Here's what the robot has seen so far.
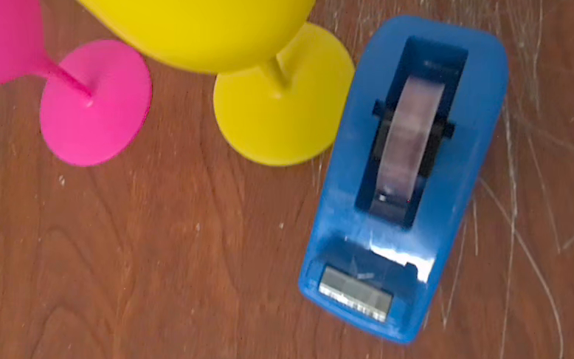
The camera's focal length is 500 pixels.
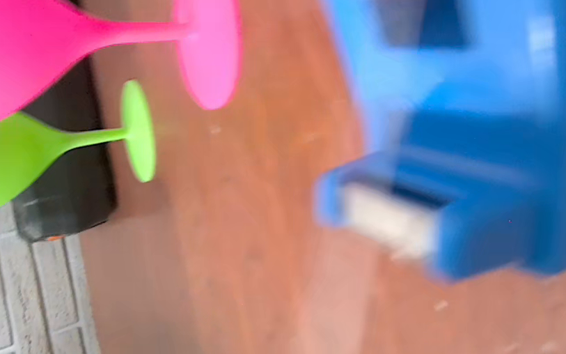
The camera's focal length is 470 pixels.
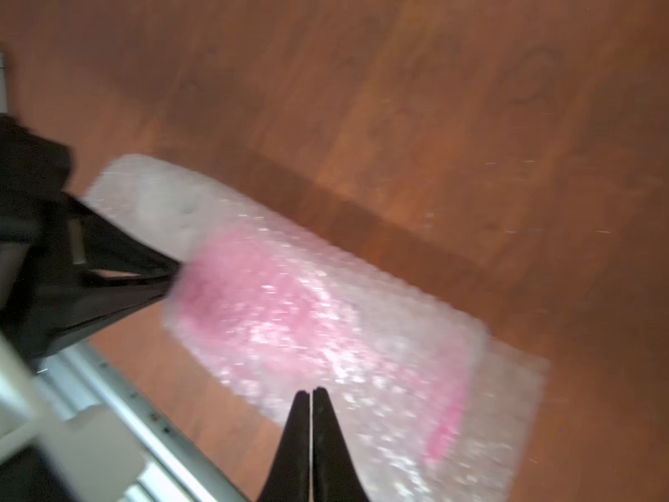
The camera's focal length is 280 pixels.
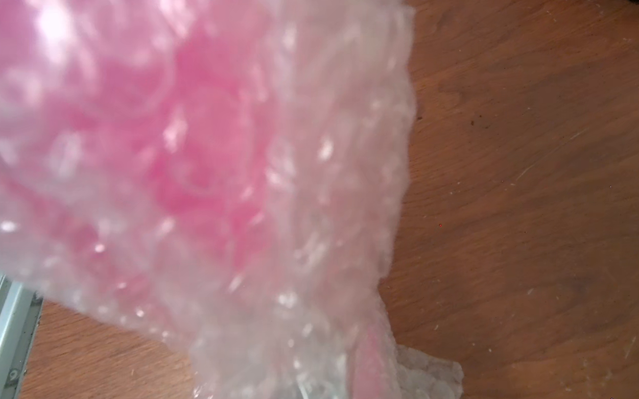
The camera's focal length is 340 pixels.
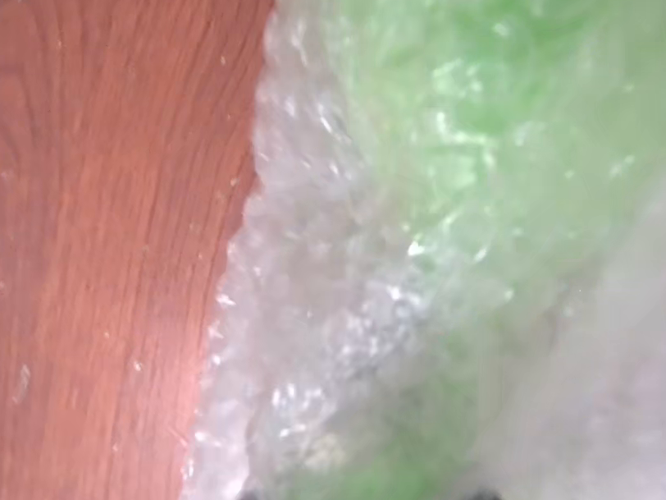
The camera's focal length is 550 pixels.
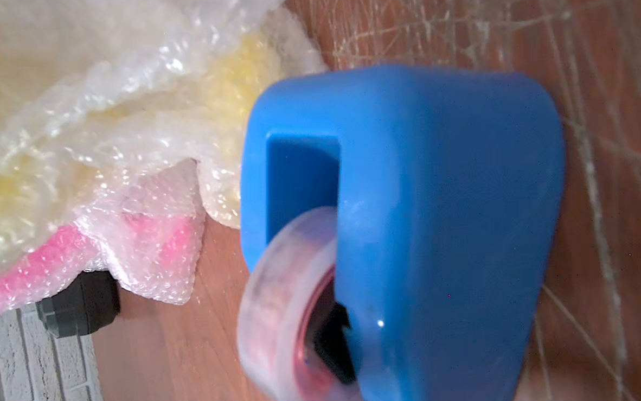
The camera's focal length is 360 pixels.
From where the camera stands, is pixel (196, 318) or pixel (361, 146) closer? The nearer one is pixel (361, 146).
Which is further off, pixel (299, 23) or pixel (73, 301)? Farther: pixel (73, 301)
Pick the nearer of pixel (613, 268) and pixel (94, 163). Pixel (613, 268).
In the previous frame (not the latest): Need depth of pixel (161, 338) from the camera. The depth is 170 millimeters.
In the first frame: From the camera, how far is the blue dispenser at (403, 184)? Approximately 188 millimeters.
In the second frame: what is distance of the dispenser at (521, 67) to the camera It's roughly 66 millimeters from the lens.
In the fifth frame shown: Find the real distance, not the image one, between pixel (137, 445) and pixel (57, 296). About 49 millimeters.
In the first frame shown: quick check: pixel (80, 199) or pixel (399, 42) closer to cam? It's pixel (399, 42).
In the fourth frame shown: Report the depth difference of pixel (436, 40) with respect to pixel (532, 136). The gap is 65 millimeters.
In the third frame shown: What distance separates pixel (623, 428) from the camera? Looks like 201 millimeters.
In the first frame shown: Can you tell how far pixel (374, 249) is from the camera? The depth is 204 millimeters.
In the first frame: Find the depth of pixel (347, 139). The camera is 203 millimeters from pixel (347, 139).
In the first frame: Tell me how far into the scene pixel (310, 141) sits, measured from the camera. I'd estimate 246 millimeters.
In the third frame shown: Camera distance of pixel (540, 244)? Roughly 211 millimeters.
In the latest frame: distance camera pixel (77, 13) It's 141 millimeters away.
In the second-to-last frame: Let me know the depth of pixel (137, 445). The camera is 176 millimeters from pixel (137, 445).
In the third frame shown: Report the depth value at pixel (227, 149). About 248 millimeters from the camera.
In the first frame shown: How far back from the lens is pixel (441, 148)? It's 192 millimeters away.
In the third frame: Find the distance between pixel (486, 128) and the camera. That's 218 millimeters.
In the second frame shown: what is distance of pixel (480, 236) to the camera 71 millimeters from the camera.
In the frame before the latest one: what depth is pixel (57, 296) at About 177 millimeters.
